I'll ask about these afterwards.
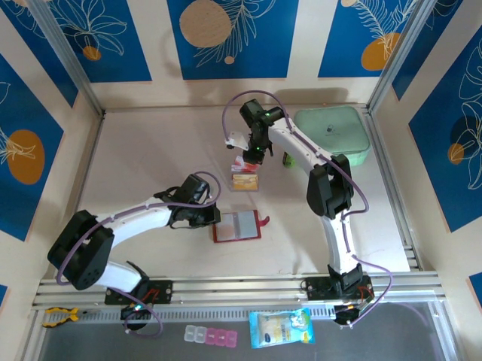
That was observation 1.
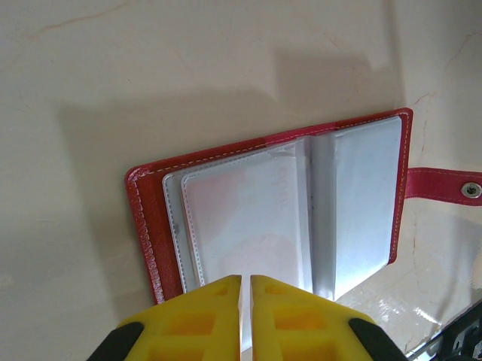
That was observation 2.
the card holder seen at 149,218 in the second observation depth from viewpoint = 11 cm.
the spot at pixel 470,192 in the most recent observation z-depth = 17 cm.
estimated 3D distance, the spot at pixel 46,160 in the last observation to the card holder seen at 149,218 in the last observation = 4 cm.
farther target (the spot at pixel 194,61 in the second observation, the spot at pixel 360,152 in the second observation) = The spot at pixel 360,152 in the second observation.
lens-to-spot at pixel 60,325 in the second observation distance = 10 cm.
